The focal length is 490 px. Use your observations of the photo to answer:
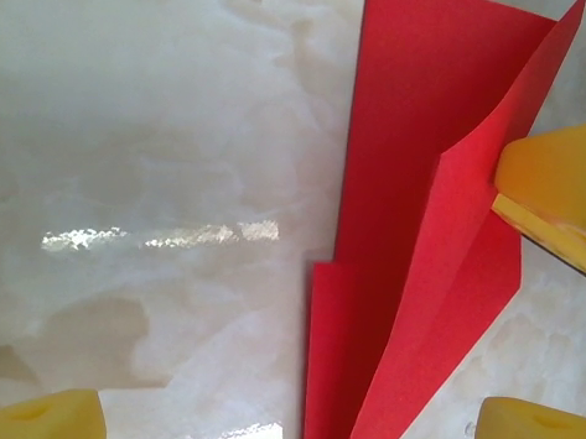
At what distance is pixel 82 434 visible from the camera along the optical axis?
83mm

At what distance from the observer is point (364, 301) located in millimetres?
160

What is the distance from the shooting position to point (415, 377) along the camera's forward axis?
177mm

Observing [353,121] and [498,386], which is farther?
[498,386]

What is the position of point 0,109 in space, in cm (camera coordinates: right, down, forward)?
(-6.3, -2.4, 10.5)

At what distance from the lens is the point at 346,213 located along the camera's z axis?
158mm

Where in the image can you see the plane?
[420,260]

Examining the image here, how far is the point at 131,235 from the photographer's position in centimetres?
12.1

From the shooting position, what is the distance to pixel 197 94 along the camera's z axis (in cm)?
13.0

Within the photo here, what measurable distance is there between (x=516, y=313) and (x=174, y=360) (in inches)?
6.10

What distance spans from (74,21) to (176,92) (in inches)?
1.09

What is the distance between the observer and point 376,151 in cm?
16.1

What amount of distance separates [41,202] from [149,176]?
0.026 m

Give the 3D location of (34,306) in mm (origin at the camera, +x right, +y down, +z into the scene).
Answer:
(-59, 20, 109)

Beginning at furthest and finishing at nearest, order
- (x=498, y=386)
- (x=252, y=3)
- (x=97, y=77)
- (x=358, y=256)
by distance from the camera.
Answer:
(x=498, y=386)
(x=358, y=256)
(x=252, y=3)
(x=97, y=77)

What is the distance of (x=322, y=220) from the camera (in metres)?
0.154
